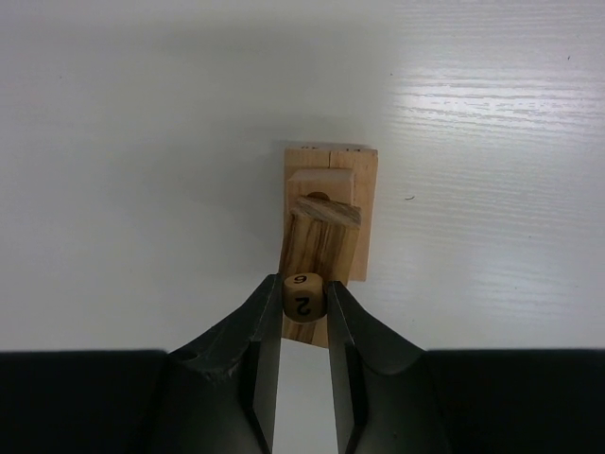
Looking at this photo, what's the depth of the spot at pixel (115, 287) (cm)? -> 28.2 centimeters
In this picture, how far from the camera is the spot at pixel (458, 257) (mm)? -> 233 millimeters
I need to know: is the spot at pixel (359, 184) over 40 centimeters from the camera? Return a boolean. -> false
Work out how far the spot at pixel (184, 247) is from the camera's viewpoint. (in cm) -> 26.1 centimeters
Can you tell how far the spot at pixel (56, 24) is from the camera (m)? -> 0.222 meters
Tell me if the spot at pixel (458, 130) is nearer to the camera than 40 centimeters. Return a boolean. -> true
